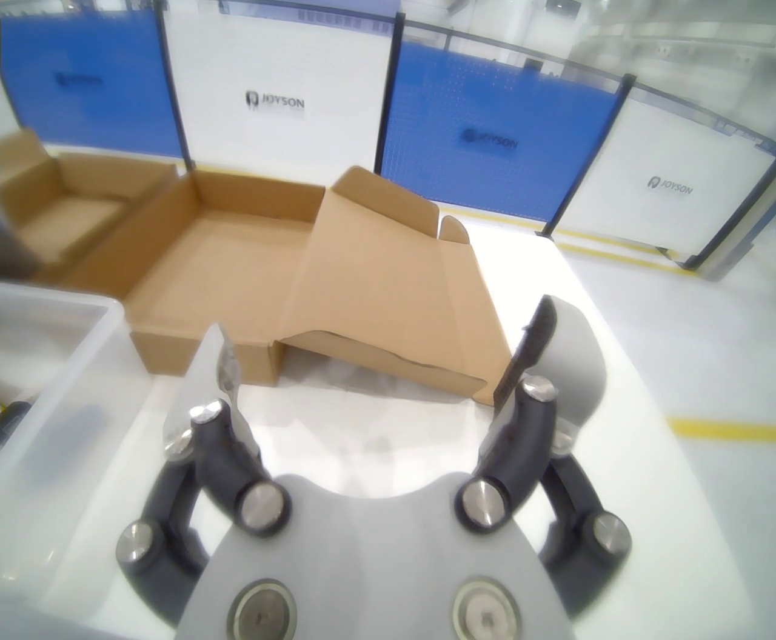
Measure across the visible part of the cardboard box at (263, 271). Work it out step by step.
Real span ~ 49.3 cm
Endpoints: (86, 256), (487, 291)
Apparent span = sqrt((487 - 86)**2 + (291 - 256)**2) = 403 px
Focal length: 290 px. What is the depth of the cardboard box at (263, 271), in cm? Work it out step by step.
Depth = focal length * real span / apparent span = 290 * 49.3 / 403 = 35.5 cm
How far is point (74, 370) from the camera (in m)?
0.17
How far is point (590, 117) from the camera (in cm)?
190.2
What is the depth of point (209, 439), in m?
0.07
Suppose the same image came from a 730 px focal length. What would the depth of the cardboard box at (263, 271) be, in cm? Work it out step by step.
Depth = focal length * real span / apparent span = 730 * 49.3 / 403 = 89.3 cm
